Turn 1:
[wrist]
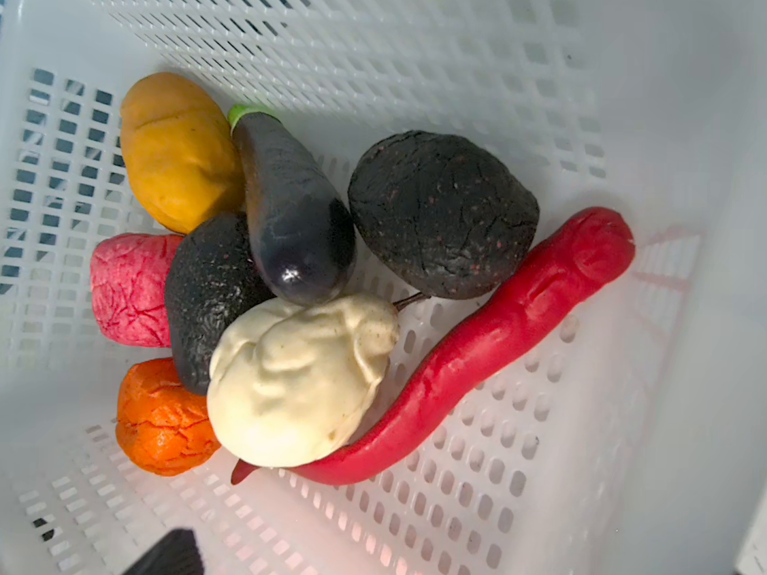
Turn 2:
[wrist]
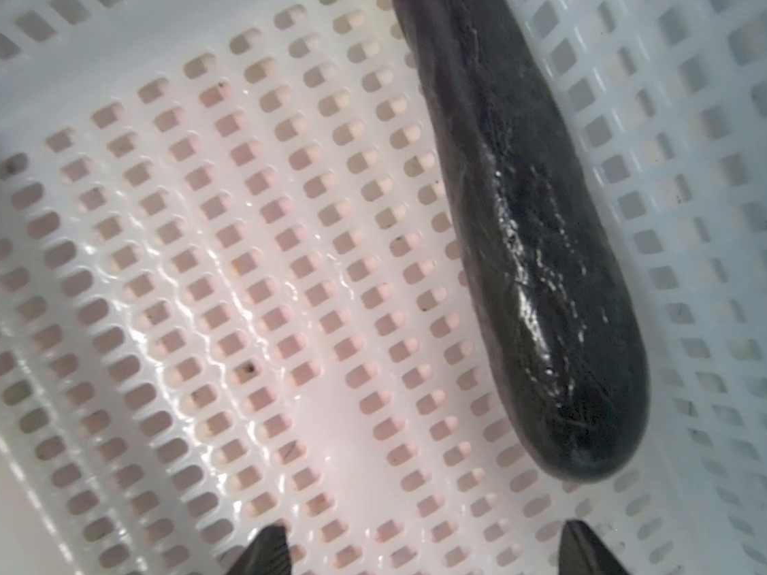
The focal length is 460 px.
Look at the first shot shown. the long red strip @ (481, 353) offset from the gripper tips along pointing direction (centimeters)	9.0
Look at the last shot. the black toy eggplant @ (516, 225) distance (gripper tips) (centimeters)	7.5
